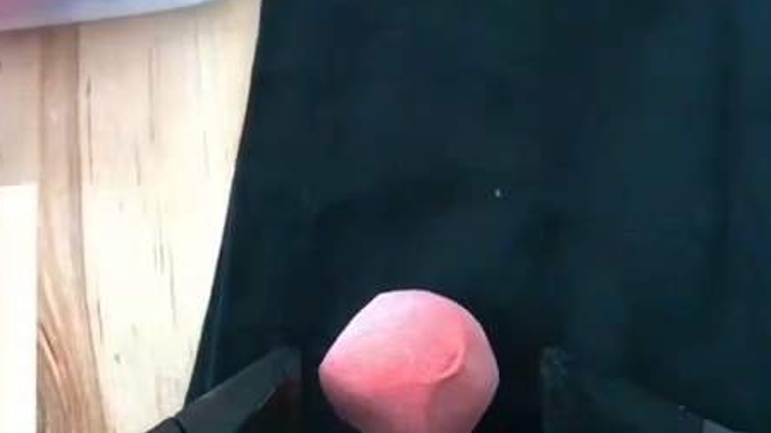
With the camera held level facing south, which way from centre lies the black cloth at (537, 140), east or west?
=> west
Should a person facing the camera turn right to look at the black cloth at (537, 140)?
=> no
